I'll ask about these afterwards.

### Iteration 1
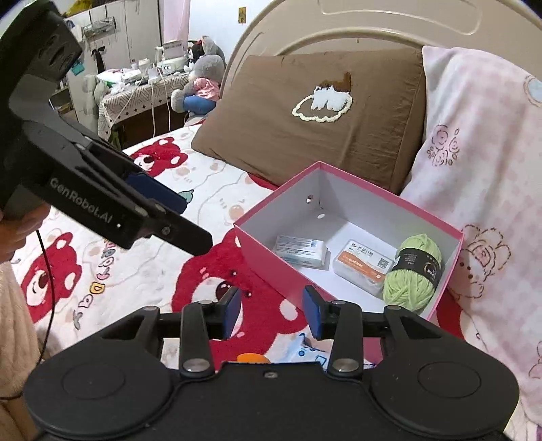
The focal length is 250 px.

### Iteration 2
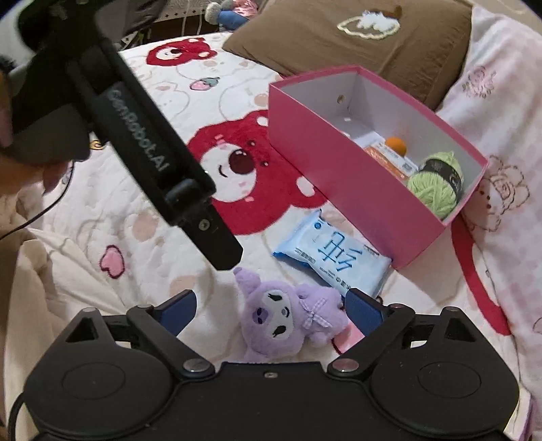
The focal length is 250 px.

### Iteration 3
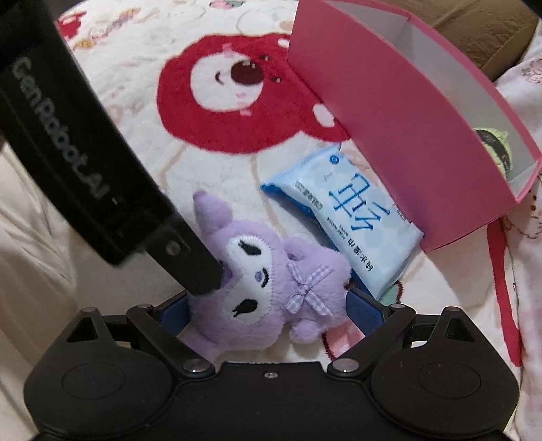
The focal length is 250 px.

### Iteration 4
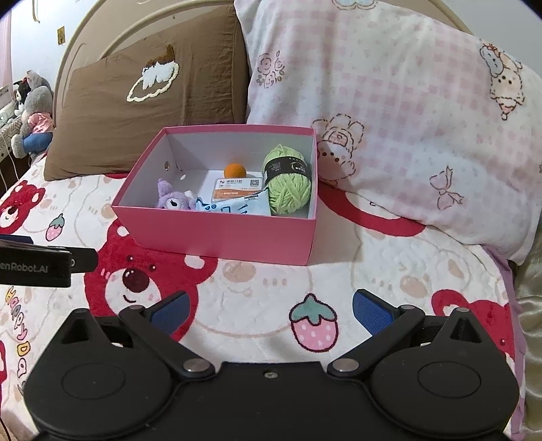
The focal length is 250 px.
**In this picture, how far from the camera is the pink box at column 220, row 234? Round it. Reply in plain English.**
About 33 centimetres.

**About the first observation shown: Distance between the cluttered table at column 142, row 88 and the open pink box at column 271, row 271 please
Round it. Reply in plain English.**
About 125 centimetres, straight-line.

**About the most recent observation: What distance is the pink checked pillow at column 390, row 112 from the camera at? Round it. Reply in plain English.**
34 centimetres from the camera.

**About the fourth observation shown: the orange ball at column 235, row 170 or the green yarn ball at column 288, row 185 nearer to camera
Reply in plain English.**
Looks like the green yarn ball.

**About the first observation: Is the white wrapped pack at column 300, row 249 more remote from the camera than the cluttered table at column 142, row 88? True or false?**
false

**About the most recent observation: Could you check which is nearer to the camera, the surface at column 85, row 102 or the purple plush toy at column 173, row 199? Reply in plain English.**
The purple plush toy at column 173, row 199, it seems.

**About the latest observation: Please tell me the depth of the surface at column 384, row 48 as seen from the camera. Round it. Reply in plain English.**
I'd estimate 29 centimetres.

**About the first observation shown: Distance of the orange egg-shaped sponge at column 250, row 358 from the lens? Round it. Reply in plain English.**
Somewhere near 30 centimetres.

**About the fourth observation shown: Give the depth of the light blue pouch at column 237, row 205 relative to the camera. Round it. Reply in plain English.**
It's about 37 centimetres away.

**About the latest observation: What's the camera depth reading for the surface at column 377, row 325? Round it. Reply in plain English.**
Approximately 11 centimetres.

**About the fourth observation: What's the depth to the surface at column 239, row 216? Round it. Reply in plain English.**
29 centimetres.

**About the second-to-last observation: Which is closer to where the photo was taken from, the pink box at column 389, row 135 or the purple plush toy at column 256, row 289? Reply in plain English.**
Pretty sure it's the purple plush toy.

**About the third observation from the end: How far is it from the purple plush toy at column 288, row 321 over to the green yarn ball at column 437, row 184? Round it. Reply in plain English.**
Roughly 26 centimetres.

